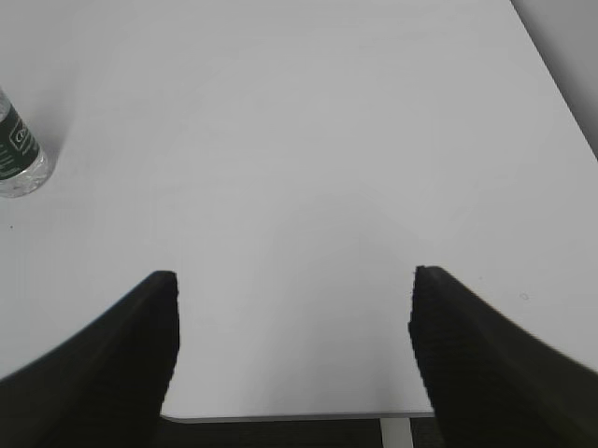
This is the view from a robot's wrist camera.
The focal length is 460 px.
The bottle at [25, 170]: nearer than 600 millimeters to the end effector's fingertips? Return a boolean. true
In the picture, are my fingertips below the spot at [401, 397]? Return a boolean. false
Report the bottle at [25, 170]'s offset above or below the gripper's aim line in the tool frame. 61 millimeters down
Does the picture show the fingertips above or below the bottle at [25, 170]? below
